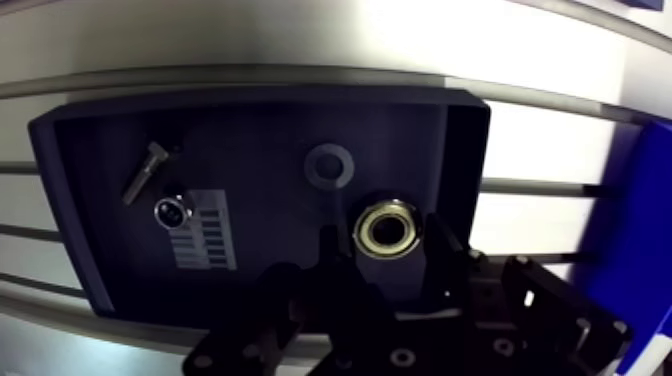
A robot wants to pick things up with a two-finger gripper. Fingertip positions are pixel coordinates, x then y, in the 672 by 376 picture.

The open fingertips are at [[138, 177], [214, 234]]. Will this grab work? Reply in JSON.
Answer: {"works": false, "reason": "blocked"}

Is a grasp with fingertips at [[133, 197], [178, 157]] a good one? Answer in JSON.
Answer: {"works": false, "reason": "slips"}

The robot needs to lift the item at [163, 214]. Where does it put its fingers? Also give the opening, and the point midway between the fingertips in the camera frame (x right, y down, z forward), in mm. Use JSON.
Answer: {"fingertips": [[153, 221], [201, 186]], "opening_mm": 37, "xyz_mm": [-74, 6, 186]}

